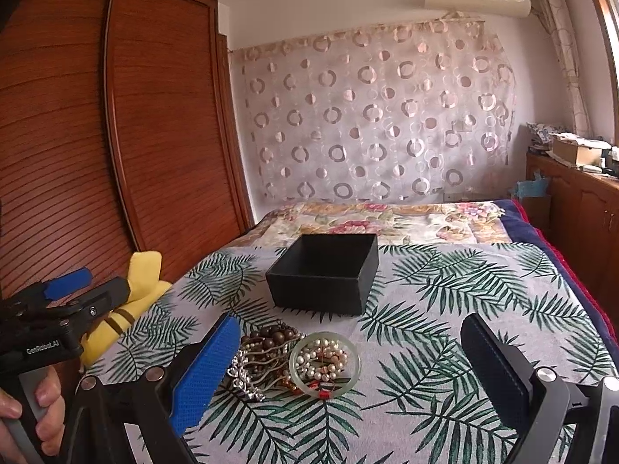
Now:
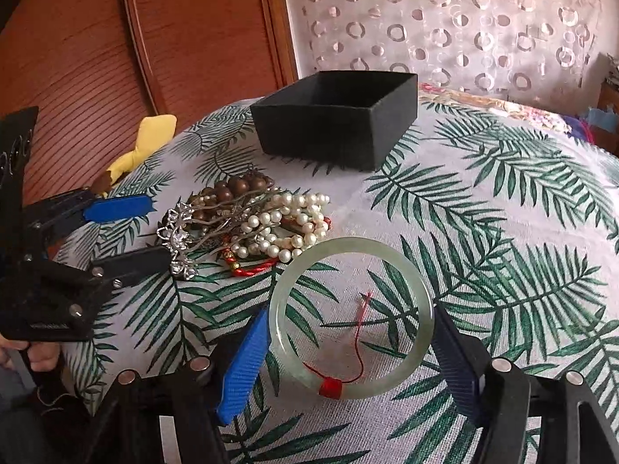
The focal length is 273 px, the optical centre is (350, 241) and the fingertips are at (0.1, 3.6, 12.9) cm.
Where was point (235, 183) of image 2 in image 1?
[275, 335]
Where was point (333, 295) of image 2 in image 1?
[361, 393]
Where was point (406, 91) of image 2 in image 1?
[372, 252]
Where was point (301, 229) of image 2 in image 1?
[330, 360]
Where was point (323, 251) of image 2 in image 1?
[348, 371]
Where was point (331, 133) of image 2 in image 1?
[330, 295]
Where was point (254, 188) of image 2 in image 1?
[289, 337]
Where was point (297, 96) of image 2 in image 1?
[291, 260]
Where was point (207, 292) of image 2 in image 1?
[277, 407]
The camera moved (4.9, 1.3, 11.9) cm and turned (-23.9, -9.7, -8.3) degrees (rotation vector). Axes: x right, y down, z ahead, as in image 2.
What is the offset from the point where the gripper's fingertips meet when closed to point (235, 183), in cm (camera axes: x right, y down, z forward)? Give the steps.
Match in image 1: (275, 335)
Lens distortion: small
With the camera's turn undone = (275, 335) rotated by (23.9, 9.7, 8.3) degrees = (322, 209)
Parallax in x = 322 - 235 = 87 px
Pixels from centre = 322 - 350 = -28 px
Depth = (focal length × move right - pixels from centre × move ahead) / parallax = (273 × 4.9 - (-28) × 11.9) / 87 = (1337.7 - (-333.2)) / 87 = 1670.9 / 87 = 19.2 cm
Right of the camera ≈ -8.8 cm
Down from the camera ≈ -4.4 cm
Offset = (right, down, depth) - fingertips = (-8.8, -4.4, 19.2) - (0.1, 3.6, 12.9) = (-8.9, -8.0, 6.3) cm
If I closed now, would that point be between the fingertips? no
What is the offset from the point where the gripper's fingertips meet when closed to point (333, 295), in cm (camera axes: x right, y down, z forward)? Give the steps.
Match in image 1: (361, 393)
Lens distortion: significant, but it mostly cancels in the depth
With the camera's turn undone = (361, 393) rotated by (23.9, 9.7, 8.3) degrees = (392, 270)
Parallax in x = 392 - 333 = 59 px
Pixels from centre = 392 - 350 = 42 px
Depth = (focal length × move right - pixels from centre × move ahead) / parallax = (273 × 4.9 - 42 × 11.9) / 59 = (1337.7 - 499.8) / 59 = 837.9 / 59 = 14.2 cm
Right of the camera = (x - centre x) × depth / focal length = (333 - 350) × 14.2 / 273 = -0.9 cm
Down from the camera = (y - centre y) × depth / focal length = (295 - 241) × 14.2 / 273 = 2.8 cm
Offset = (right, down, depth) - fingertips = (-0.9, 2.8, 14.2) - (0.1, 3.6, 12.9) = (-1.0, -0.8, 1.3) cm
If I closed now, would that point be between the fingertips? maybe
